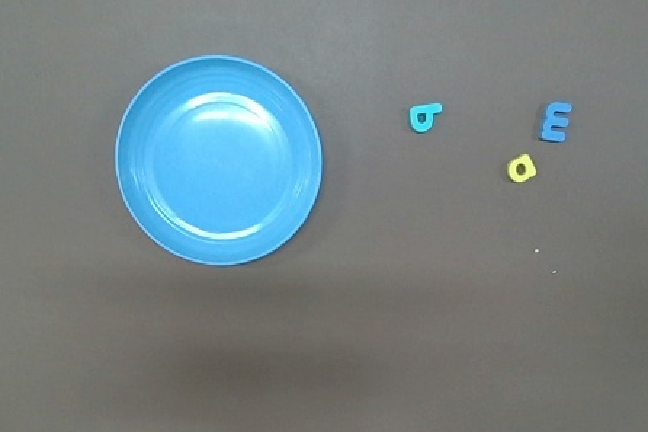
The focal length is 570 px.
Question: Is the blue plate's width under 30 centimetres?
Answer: yes

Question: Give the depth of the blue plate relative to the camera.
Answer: approximately 55.1 centimetres

